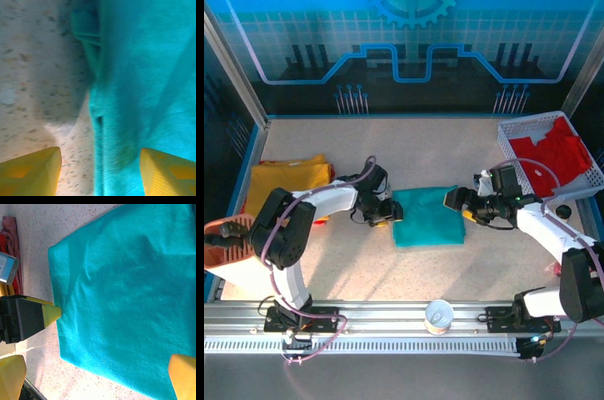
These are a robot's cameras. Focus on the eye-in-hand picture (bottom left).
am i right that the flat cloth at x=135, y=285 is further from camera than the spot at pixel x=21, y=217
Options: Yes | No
No
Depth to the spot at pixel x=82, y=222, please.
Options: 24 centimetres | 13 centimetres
24 centimetres
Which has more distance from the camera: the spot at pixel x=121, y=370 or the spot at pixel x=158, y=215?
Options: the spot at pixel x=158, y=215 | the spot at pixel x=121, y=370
the spot at pixel x=121, y=370
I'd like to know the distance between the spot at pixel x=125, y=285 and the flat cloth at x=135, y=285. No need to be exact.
1 centimetre
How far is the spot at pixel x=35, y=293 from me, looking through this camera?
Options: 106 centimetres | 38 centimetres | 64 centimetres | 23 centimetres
38 centimetres
